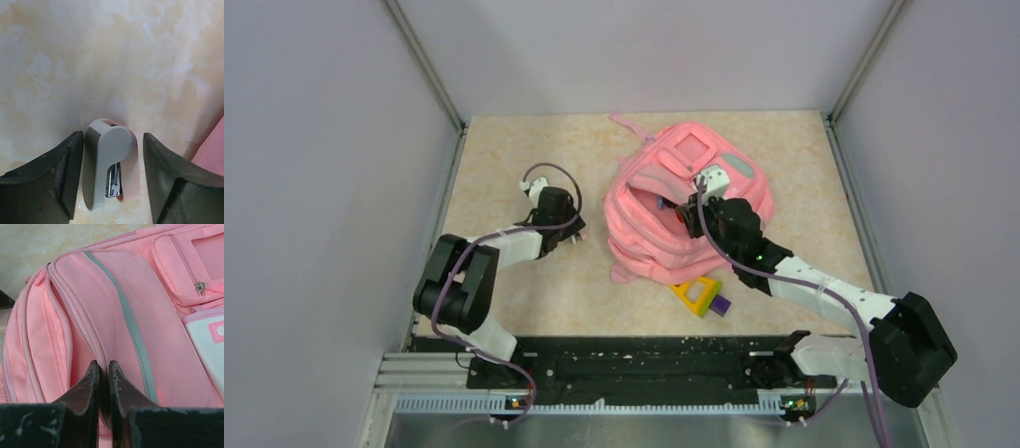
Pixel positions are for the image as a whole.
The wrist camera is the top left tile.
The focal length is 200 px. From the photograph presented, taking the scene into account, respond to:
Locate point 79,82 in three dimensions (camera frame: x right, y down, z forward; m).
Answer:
(-0.024, -0.021, 0.147)

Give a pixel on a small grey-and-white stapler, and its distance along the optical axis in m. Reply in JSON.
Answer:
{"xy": [104, 163], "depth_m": 0.133}

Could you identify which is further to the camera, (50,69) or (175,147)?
(175,147)

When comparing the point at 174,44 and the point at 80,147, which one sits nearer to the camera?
the point at 80,147

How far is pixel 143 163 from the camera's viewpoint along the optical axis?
0.178 meters

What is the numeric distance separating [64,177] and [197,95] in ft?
0.483

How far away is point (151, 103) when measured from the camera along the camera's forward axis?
17.2 cm

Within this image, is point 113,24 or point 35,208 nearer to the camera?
point 35,208

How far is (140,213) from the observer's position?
0.610 ft

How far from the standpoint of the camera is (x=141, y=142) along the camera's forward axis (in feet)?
0.570

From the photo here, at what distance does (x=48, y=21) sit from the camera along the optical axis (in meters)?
0.133

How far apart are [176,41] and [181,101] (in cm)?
5.2

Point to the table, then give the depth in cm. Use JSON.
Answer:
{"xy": [3, 70], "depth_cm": 12.8}

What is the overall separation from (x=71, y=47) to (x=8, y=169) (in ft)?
0.311

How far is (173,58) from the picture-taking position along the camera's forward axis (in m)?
0.173

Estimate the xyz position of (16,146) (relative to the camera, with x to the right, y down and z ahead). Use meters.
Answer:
(-0.065, 0.024, 0.137)

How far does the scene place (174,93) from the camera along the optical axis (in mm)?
179

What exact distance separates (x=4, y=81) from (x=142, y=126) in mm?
108

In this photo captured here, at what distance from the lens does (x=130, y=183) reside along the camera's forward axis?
146 mm
